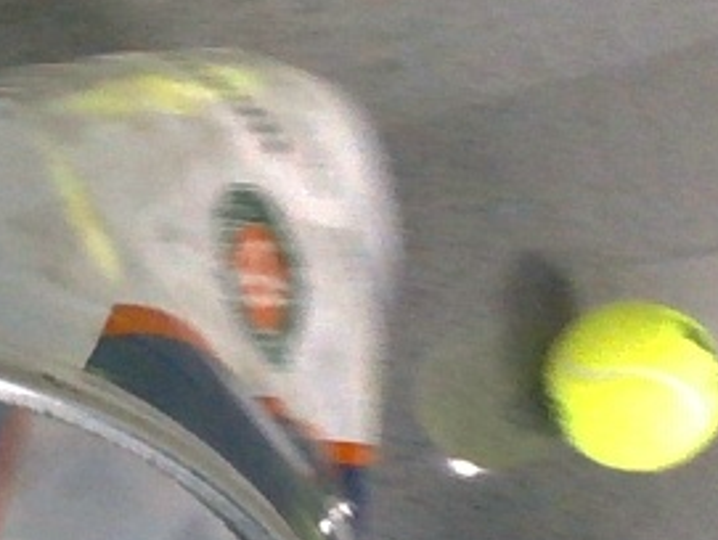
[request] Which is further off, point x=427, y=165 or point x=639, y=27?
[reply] Point x=639, y=27
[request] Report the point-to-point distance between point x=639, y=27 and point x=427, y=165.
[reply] 25.4 centimetres
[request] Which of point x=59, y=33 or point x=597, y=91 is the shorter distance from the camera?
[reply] Point x=59, y=33
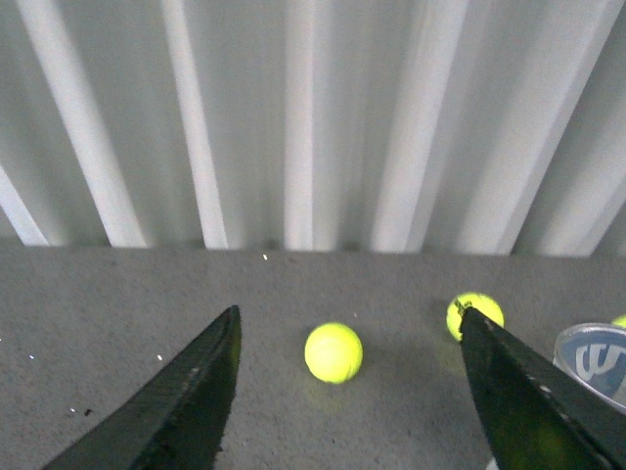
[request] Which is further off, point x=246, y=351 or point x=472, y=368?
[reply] Point x=246, y=351
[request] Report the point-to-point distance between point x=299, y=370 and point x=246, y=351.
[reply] 7.2 centimetres
